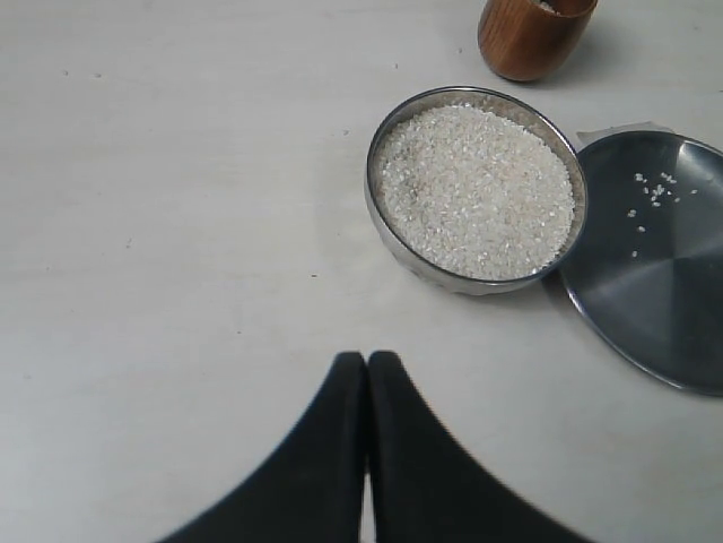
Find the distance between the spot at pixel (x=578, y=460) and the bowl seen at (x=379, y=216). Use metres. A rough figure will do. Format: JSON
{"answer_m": 0.19}
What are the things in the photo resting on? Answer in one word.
Table
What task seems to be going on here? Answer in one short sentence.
White grains that look like rice seem to be being moved between containers.
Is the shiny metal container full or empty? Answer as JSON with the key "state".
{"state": "full"}
